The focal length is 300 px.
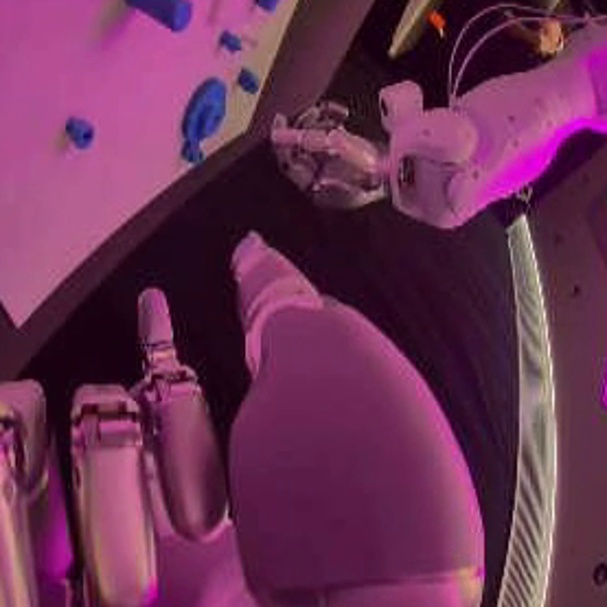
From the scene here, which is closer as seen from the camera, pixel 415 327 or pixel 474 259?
pixel 415 327

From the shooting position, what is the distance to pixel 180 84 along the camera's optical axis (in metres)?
0.23

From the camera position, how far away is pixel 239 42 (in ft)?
0.80

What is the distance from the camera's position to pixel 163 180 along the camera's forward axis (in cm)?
30.2

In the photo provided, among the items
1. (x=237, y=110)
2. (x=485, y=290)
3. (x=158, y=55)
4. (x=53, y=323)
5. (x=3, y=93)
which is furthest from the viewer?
(x=485, y=290)

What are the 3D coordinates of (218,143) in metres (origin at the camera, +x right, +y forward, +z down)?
(-0.112, 0.384, -0.183)

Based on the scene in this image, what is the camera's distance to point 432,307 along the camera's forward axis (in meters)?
1.29

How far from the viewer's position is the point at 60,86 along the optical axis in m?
0.11

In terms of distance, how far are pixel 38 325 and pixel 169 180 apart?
198mm

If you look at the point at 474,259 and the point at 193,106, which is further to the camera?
the point at 474,259

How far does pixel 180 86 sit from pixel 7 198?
169 millimetres

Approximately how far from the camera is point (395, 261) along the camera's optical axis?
4.199 feet

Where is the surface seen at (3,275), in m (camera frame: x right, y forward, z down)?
(-0.202, 0.133, -0.025)

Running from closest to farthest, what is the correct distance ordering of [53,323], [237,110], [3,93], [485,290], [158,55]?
[3,93] → [158,55] → [53,323] → [237,110] → [485,290]

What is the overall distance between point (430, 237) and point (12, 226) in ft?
5.38

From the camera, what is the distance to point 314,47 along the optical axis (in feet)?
1.56

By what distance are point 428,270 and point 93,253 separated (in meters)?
1.40

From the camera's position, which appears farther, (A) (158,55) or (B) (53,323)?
(B) (53,323)

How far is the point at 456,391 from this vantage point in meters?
1.19

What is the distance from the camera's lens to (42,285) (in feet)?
0.61

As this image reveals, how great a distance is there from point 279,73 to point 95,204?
34.2 centimetres

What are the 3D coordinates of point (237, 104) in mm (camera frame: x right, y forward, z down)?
(-77, 360, -216)

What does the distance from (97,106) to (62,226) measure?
85mm
